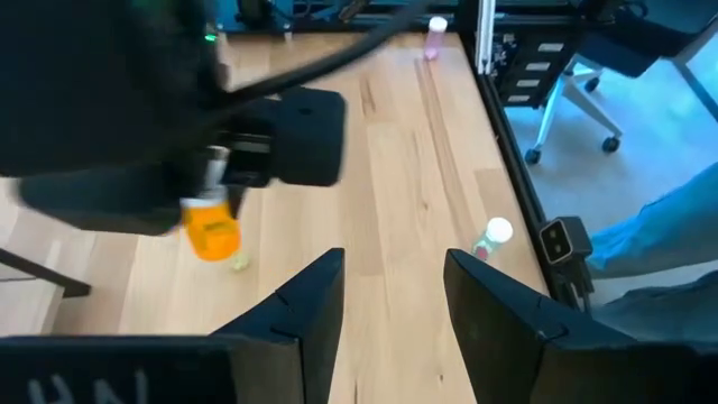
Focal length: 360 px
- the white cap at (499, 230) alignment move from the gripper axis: right 13 cm, down 10 cm
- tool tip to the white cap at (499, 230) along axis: 26 cm
